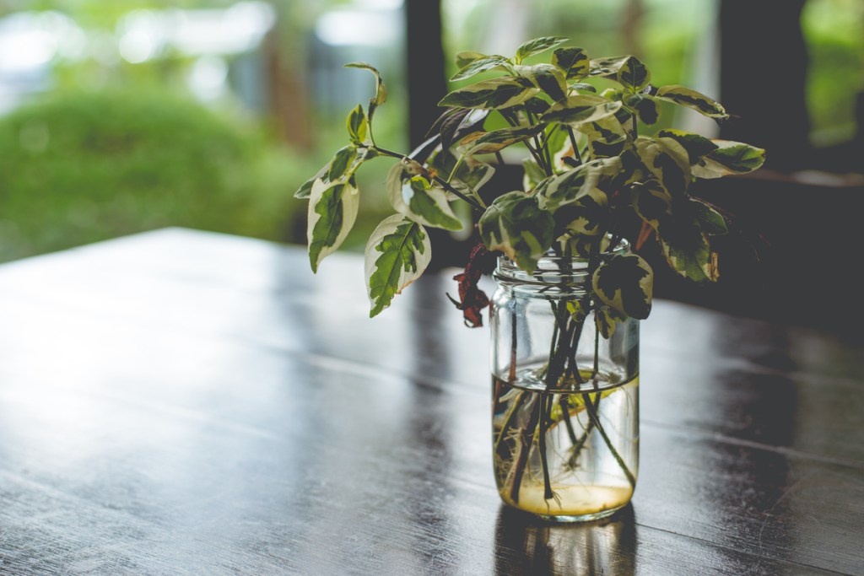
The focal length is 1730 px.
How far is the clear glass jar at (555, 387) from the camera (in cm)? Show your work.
Edge pixels: (555, 252), (553, 520)
Actual span ≈ 13.6 cm
Span in the image = sqrt((555 - 553)^2 + (520 - 252)^2) = 268 px
Depth = focal length * actual span / span in the image = 1730 * 13.6 / 268 = 87.8 cm
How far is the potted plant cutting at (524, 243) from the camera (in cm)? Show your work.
Edge pixels: (685, 87), (518, 510)
Actual span ≈ 22.1 cm
Span in the image = sqrt((685 - 518)^2 + (510 - 87)^2) = 455 px
Depth = focal length * actual span / span in the image = 1730 * 22.1 / 455 = 84.0 cm
